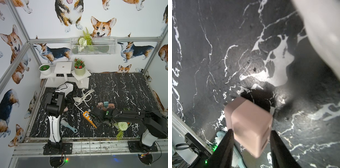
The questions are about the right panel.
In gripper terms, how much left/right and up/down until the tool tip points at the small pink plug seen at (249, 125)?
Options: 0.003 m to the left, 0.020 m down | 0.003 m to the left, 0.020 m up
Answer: 0.003 m to the left, 0.020 m up
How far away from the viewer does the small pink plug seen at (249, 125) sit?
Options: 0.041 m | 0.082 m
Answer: 0.082 m
